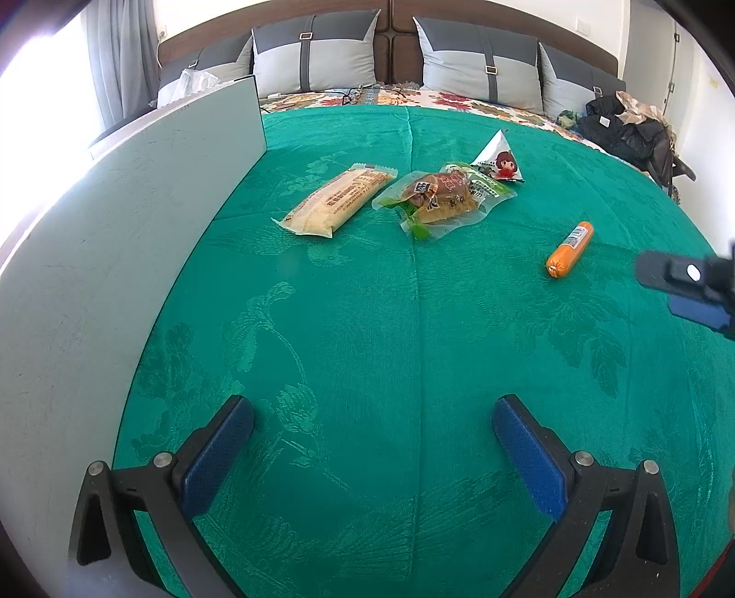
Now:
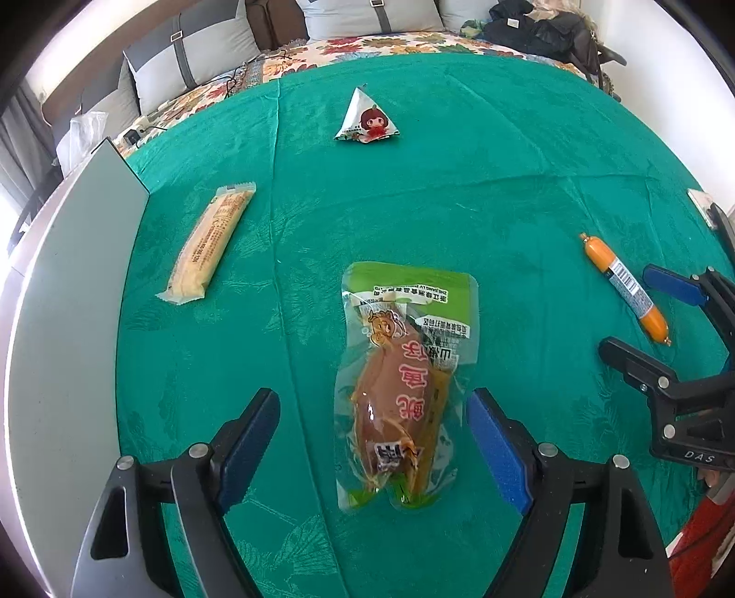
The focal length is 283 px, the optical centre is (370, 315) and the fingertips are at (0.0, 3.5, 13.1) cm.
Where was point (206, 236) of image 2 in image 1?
[344, 190]
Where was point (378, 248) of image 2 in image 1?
[509, 258]
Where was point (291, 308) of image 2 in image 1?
[425, 278]
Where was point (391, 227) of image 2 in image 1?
[519, 247]
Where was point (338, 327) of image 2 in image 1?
[472, 308]
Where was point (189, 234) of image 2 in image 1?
[317, 187]
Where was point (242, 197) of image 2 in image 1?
[384, 176]
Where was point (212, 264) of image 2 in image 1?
[345, 216]
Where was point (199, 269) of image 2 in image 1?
[332, 212]
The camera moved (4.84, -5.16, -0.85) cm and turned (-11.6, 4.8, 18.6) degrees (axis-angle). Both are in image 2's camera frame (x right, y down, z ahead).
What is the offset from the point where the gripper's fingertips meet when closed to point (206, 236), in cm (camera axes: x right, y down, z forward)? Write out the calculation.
In image 1: (344, 190)
Lens distortion: significant, but it mostly cancels in the depth
With the camera's turn undone = (344, 190) rotated by (11.6, -4.8, -18.6) degrees = (261, 133)
Parallax in y = 133 - 236 = -103 px
Pixels from centre = 133 - 315 = -182 px
Depth = (focal length * move down - pixels from centre * move ahead) / parallax = (283 * (-5.16) - (-182) * (-0.85)) / (-103) = (-1460.28 - 154.7) / (-103) = -1614.98 / (-103) = 15.7 cm
Right of the camera ≈ -10.8 cm
Down from the camera ≈ -5.2 cm
From the fingertips = (right, down, depth) - fingertips = (-10.8, -5.2, 15.7) - (0.0, 3.5, 13.1) = (-10.8, -8.7, 2.6) cm
Would closing now pinch that exact spot? no
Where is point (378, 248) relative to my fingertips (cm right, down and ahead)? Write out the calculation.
In image 1: (509, 258)
Lens distortion: too large to triangulate
Estimated depth ≈ 16.1 cm
Right of the camera = (x - centre x) * depth / focal length = (378 - 370) * 16.1 / 283 = 0.5 cm
Down from the camera = (y - centre y) * depth / focal length = (248 - 315) * 16.1 / 283 = -3.8 cm
From the fingertips = (right, down, depth) - fingertips = (0.5, -3.8, 16.1) - (0.0, 3.5, 13.1) = (0.5, -7.3, 3.0) cm
Would closing now pinch that exact spot? no
